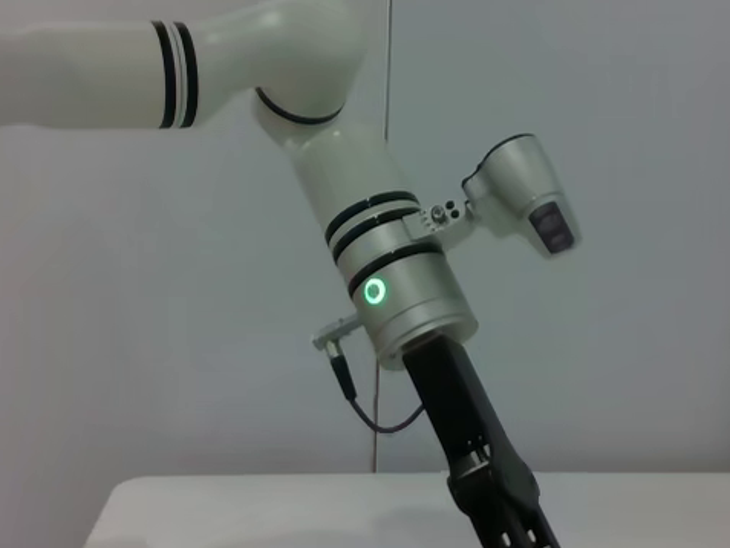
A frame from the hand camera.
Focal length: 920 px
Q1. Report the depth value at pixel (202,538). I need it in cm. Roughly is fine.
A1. 71

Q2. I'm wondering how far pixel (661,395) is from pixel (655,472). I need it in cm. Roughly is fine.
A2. 8

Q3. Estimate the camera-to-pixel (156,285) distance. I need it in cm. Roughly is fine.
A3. 82

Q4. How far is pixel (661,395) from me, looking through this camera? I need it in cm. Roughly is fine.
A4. 91

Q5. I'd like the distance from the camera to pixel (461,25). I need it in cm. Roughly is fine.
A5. 82

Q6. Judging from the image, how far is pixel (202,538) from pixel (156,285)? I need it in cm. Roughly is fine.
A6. 23

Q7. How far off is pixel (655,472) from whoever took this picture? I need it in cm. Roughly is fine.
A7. 92

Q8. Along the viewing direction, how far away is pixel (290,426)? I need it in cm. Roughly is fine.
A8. 86

